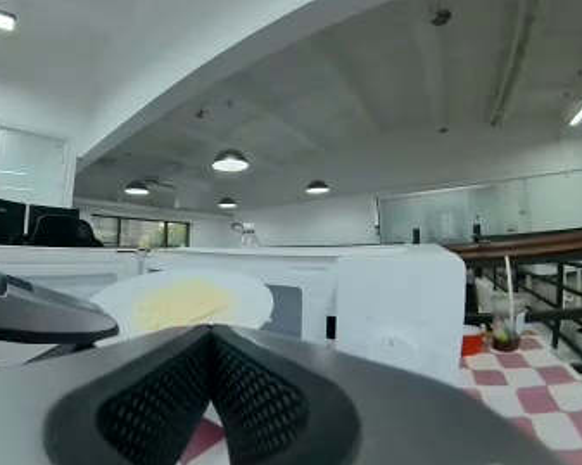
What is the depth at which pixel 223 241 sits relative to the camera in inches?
227.38

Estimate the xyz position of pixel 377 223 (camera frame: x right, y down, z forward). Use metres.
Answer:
(1.822, -0.164, 5.633)

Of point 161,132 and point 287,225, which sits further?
point 287,225

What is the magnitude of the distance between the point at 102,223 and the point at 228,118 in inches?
129.54

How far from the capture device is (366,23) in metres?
2.29

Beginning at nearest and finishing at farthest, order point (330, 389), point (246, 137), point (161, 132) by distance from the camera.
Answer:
point (330, 389), point (161, 132), point (246, 137)

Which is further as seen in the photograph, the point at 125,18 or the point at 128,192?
the point at 128,192

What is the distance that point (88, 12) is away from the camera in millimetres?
1652

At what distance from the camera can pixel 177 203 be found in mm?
5268

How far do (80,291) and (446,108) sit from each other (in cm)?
498.6

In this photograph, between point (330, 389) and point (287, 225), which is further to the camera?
point (287, 225)

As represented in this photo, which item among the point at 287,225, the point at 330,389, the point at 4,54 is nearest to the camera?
the point at 330,389

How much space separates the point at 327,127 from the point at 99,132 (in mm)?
3604

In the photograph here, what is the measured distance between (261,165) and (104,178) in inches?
131.92

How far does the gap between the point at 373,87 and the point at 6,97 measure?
4746mm

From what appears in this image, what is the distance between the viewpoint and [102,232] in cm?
430.6

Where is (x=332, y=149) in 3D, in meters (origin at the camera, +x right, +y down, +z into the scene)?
(0.897, -1.684, 5.347)

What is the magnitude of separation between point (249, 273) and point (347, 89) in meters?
3.82

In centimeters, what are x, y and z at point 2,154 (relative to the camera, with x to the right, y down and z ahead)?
(-313.3, -81.6, 167.1)

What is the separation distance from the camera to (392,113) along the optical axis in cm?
404.6

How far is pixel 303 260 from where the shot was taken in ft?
0.88

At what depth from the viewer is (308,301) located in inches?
10.41

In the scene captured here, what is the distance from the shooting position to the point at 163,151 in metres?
4.51
